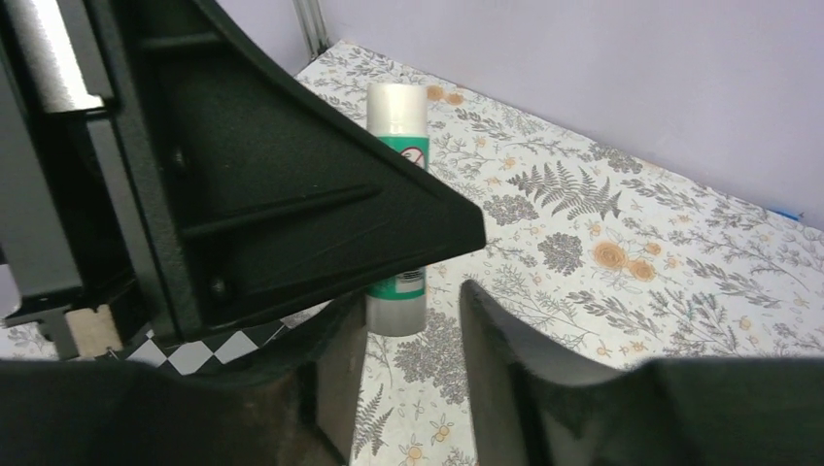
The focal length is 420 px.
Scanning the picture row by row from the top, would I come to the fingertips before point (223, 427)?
Yep.

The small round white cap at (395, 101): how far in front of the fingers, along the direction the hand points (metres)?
0.022 metres.

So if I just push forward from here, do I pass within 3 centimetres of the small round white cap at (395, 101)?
Nope.

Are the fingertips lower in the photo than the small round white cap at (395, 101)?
Yep.

